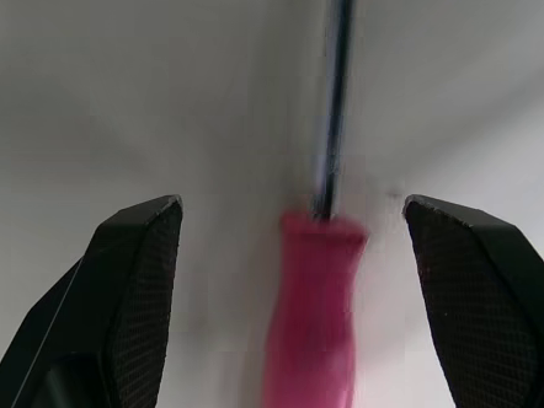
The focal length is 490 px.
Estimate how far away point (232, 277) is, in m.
0.107
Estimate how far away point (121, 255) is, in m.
0.070
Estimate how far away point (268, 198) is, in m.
0.107
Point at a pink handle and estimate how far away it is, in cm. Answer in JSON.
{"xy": [309, 368], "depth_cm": 10.4}
